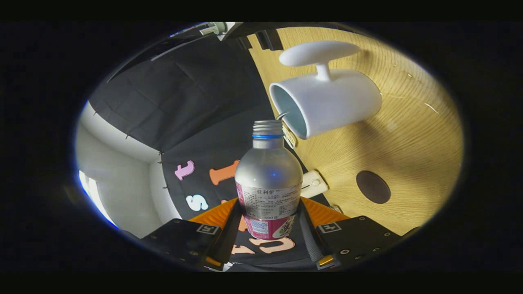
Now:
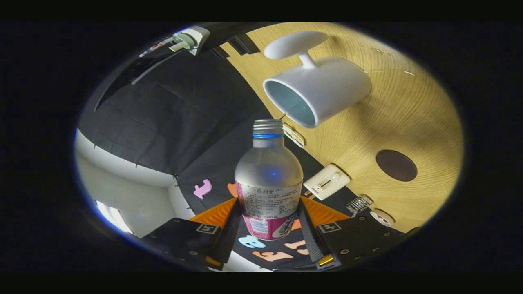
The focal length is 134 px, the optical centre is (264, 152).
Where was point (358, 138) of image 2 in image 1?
[347, 154]
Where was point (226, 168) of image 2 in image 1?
[213, 153]
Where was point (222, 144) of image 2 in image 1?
[216, 130]
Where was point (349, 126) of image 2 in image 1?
[341, 141]
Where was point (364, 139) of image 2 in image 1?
[352, 156]
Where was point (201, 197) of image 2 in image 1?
[180, 177]
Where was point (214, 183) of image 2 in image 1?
[197, 166]
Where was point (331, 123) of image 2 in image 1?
[326, 134]
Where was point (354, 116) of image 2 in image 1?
[350, 133]
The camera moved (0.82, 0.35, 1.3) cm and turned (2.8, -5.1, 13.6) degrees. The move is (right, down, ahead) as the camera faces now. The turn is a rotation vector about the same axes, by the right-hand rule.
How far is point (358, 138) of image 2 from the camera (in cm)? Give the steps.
Same point in image 1: (347, 154)
Lens distortion: too large to triangulate
Depth ~ 20.8 cm
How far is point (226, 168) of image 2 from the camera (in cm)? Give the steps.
Same point in image 1: (213, 153)
Lens distortion: small
Corrected for the turn = (213, 153) rotated by (-2.8, 5.1, -13.6) degrees = (228, 170)
Parallax in x = 228 - 226 = 2 px, too small to triangulate
Depth ~ 106.4 cm
